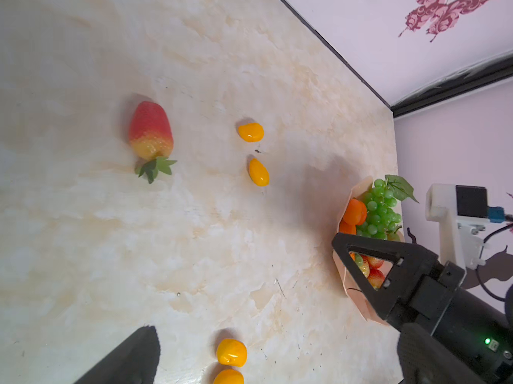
Aligning the fingers with the strawberry @ (151, 137), as seen in the wrist camera, takes a vertical move of 2.7 cm up.
The left/right displacement of the strawberry @ (151, 137) relative to the tool tip is 11.5 cm left.
Straight-line range from the fingertips to the fruit bowl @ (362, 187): 42.6 cm.
The depth at the strawberry @ (151, 137) is 23.9 cm.
